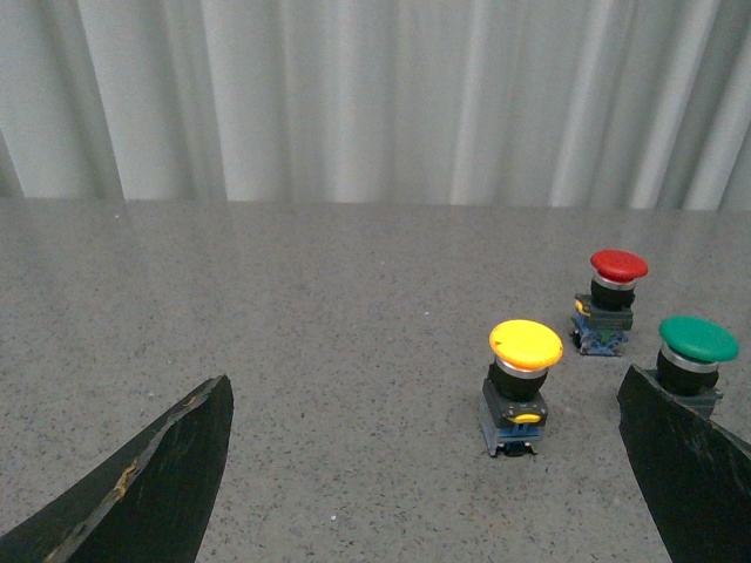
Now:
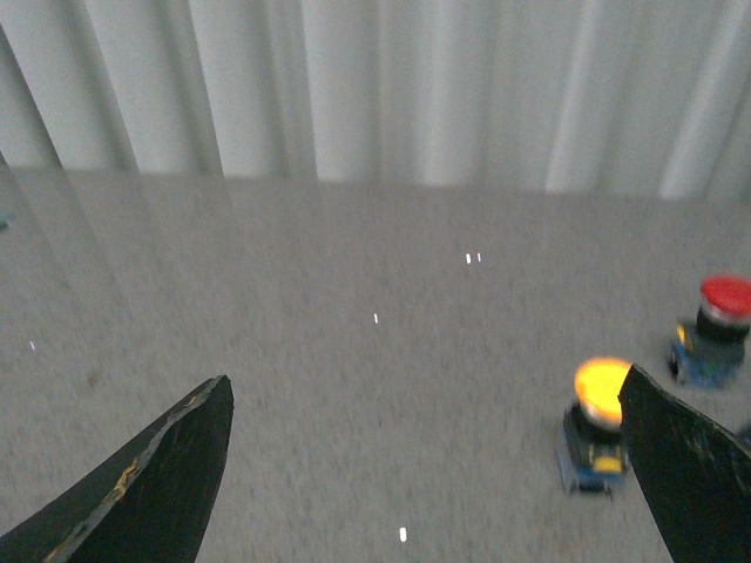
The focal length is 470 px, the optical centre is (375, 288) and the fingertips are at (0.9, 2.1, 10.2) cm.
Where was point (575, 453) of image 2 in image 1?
[497, 412]
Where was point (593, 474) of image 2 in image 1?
[514, 430]
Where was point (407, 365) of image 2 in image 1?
[328, 359]
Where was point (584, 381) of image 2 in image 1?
[498, 340]
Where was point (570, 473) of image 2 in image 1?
[494, 436]
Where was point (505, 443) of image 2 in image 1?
[430, 420]
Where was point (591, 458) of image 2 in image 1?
[512, 415]
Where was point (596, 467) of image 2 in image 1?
[516, 420]
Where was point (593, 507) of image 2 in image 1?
[517, 465]
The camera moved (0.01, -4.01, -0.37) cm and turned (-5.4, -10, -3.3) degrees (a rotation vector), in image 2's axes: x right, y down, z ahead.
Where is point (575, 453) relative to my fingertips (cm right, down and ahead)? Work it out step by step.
Match in image 1: (497, 412)
Lens distortion: small
With the camera's turn undone = (497, 412) rotated by (5.4, 10, 3.3) degrees = (579, 381)
Shift in y = 381 - 453 = -72 px
Pixels from centre = 381 - 288 = 93 px
Depth = (focal length * move down - pixels from centre * move ahead) / shift = (470 * (-4.01) - 93 * (-0.37)) / (-72) = (-1884.7 - (-34.41)) / (-72) = -1850.29 / (-72) = 25.7 cm
Right of the camera ~ 11.1 cm
Down from the camera ~ 9.1 cm
Offset = (right, down, depth) - fingertips = (11.1, 9.1, 25.7) - (0.9, 2.1, 10.2) = (10.2, 7.0, 15.5) cm
Would closing now pinch that exact spot? no
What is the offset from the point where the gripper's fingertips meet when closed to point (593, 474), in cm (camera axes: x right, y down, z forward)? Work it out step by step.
Match in image 1: (514, 430)
Lens distortion: small
With the camera's turn undone = (514, 430) rotated by (5.4, 10, 3.3) degrees = (596, 401)
Shift in y = 401 - 474 = -73 px
Pixels from centre = 401 - 288 = 113 px
Depth = (focal length * move down - pixels from centre * move ahead) / shift = (470 * (-4.01) - 113 * (-0.37)) / (-73) = (-1884.7 - (-41.81)) / (-73) = -1842.89 / (-73) = 25.2 cm
Right of the camera ~ 11.8 cm
Down from the camera ~ 10.1 cm
Offset = (right, down, depth) - fingertips = (11.8, 10.1, 25.2) - (0.9, 2.1, 10.2) = (10.9, 8.0, 15.0) cm
Would closing now pinch that exact spot? no
